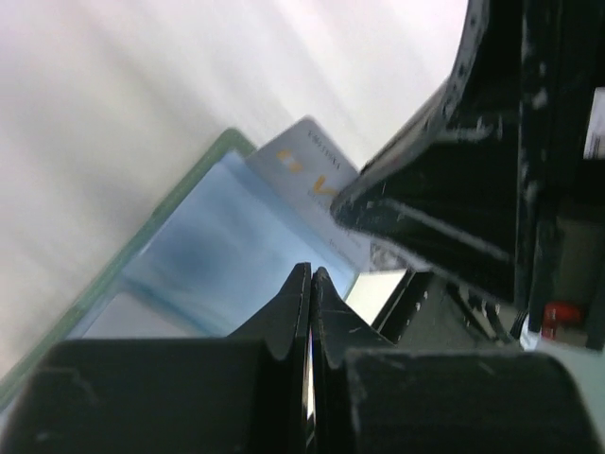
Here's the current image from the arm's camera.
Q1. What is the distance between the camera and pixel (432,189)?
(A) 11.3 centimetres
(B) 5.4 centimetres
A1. (A)

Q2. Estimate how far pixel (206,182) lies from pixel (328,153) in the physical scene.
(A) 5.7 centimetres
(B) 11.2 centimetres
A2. (A)

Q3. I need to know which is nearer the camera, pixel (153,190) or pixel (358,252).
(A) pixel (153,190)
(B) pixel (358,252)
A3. (A)

